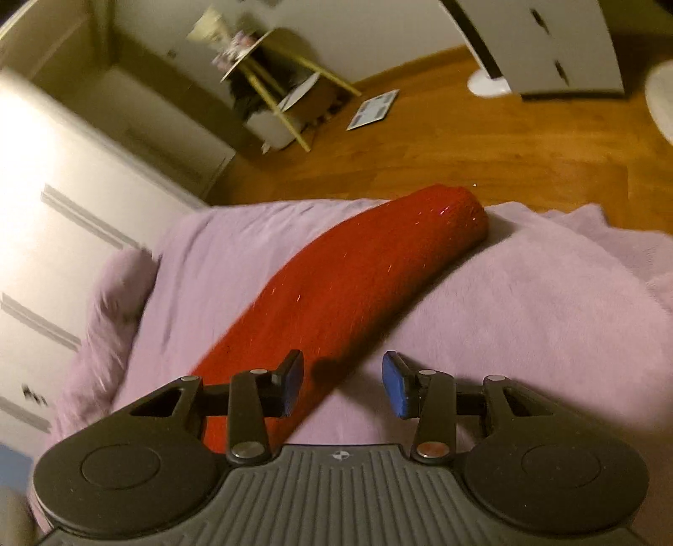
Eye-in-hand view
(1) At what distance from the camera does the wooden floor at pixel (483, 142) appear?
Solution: 34.4 inches
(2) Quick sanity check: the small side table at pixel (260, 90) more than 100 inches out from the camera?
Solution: no
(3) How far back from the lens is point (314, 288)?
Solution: 9.0 inches
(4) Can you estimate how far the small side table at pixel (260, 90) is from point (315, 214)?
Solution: 62.1 inches
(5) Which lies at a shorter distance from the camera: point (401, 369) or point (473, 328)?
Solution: point (401, 369)
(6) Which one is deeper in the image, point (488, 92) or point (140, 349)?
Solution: point (488, 92)
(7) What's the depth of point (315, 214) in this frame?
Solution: 12.7 inches
